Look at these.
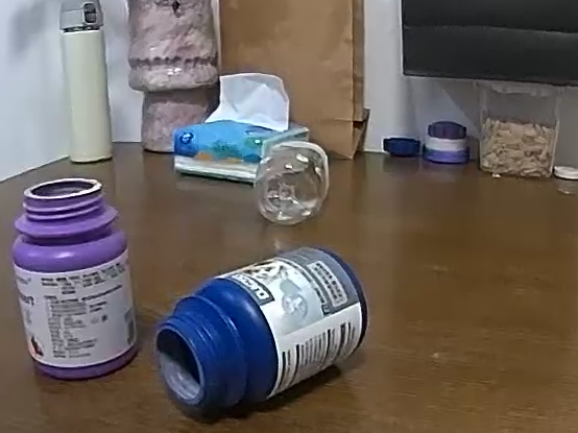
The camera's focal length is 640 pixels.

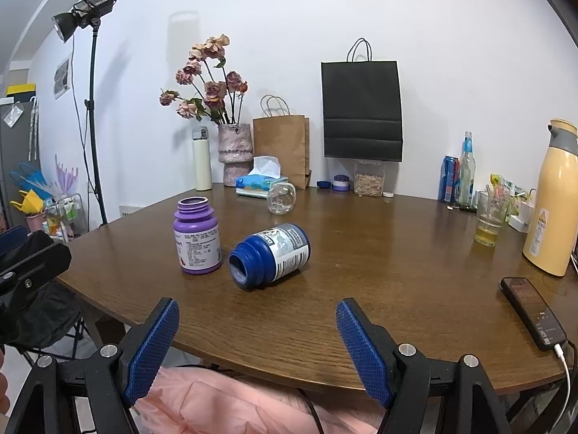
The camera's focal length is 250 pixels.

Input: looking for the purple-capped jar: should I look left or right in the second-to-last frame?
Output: Left
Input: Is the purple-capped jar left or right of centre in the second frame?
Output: Left
